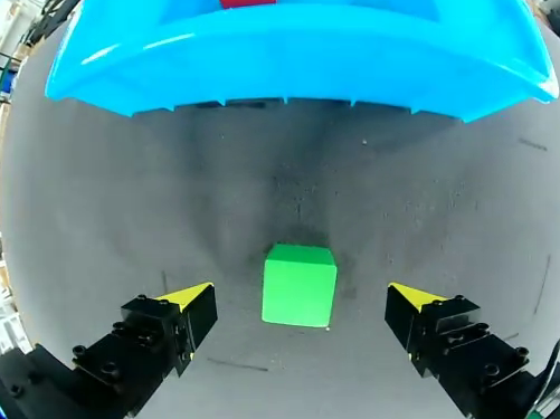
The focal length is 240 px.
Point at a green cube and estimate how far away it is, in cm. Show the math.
Pixel: (297, 286)
Endpoints: (263, 282), (334, 288)
Size in the image = √((334 - 263)² + (288 - 282)²) = 71 px
Real size ≈ 2.9 cm
Distance from the camera = focal length · real size / size in the image = 240 · 2.9 / 71 = 9.8 cm
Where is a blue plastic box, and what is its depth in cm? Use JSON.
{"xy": [301, 51], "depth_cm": 6.5}
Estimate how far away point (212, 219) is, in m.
0.121
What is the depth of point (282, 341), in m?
0.124
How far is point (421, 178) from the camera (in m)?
0.117
